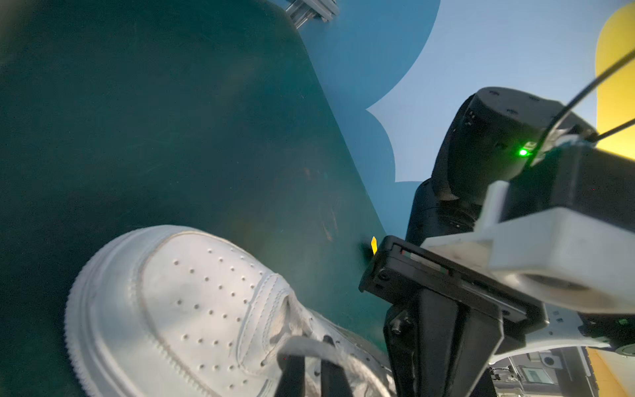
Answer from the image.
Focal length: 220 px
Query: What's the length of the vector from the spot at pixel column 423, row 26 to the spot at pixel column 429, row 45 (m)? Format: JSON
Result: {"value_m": 0.039}
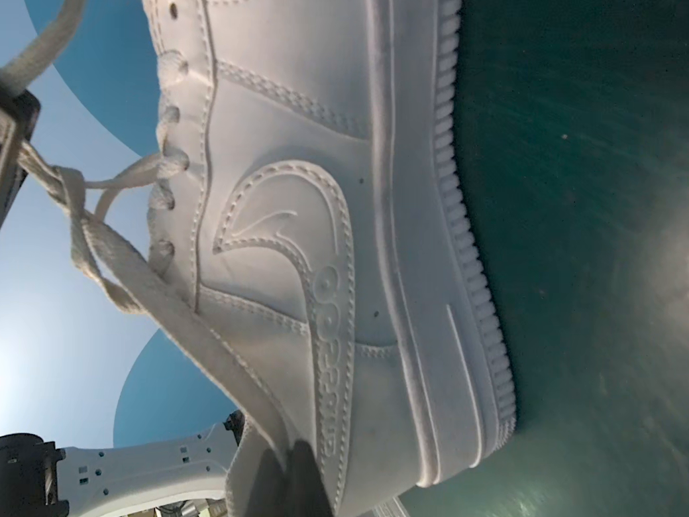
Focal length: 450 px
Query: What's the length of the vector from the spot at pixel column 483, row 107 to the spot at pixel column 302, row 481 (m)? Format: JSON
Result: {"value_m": 0.098}
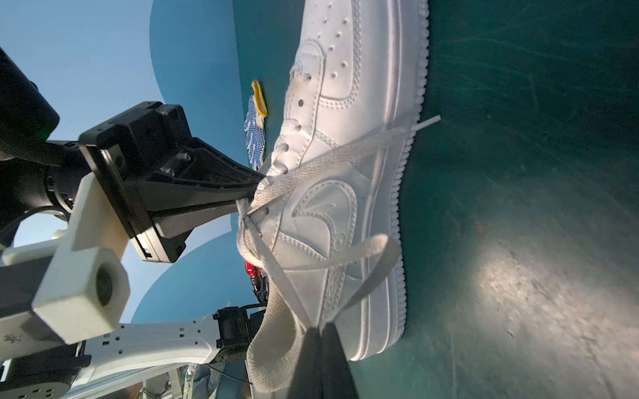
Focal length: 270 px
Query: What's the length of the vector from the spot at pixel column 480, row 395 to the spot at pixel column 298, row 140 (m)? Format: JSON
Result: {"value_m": 0.171}
